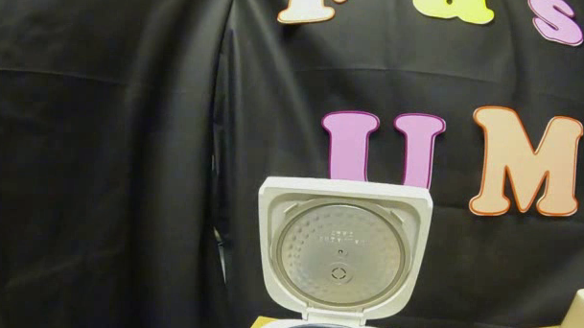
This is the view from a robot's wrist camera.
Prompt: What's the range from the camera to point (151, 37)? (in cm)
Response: around 57.6 centimeters

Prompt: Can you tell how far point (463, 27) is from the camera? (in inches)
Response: around 25.6 inches

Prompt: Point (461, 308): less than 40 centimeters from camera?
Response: no

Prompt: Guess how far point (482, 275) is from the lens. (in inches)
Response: around 24.1 inches

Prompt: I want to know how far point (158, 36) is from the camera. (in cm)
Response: around 59.7 centimeters

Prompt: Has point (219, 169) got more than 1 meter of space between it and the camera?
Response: no

